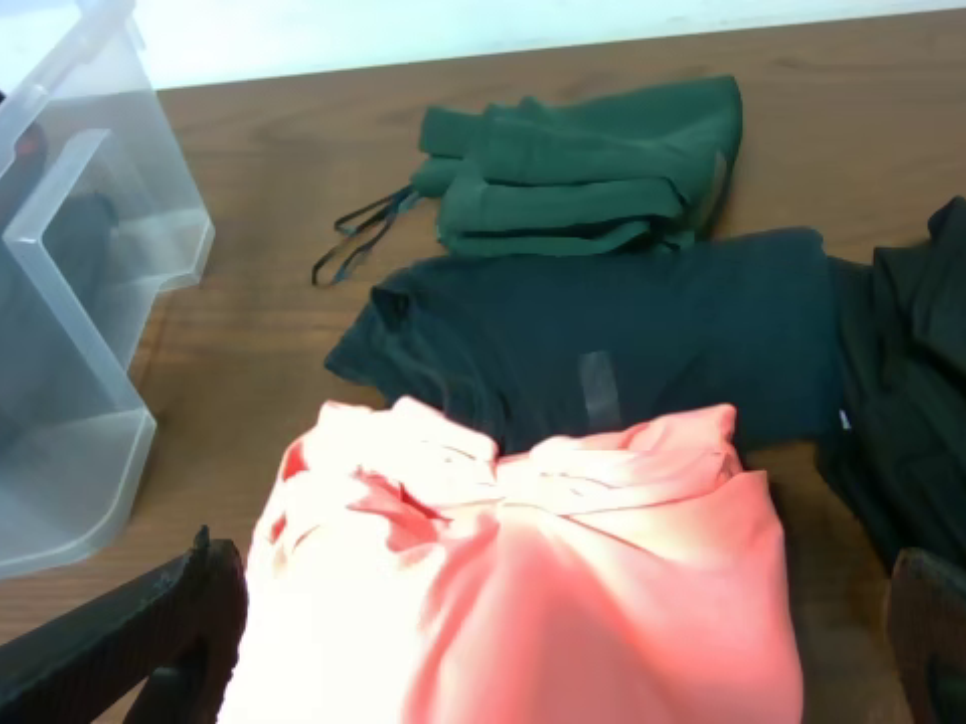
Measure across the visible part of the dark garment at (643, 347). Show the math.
True size ≈ 21.3 cm
Endpoints: (337, 373), (833, 332)
Apparent size = sqrt((833 - 337)^2 + (373 - 332)^2) = 498 px
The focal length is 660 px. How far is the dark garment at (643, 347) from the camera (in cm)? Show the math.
Depth = focal length * true size / apparent size = 660 * 21.3 / 498 = 28.2 cm
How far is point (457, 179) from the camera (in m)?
0.313
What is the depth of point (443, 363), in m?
0.264
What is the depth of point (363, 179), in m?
0.437
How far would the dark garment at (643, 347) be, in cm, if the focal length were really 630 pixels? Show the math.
Depth = focal length * true size / apparent size = 630 * 21.3 / 498 = 26.9 cm
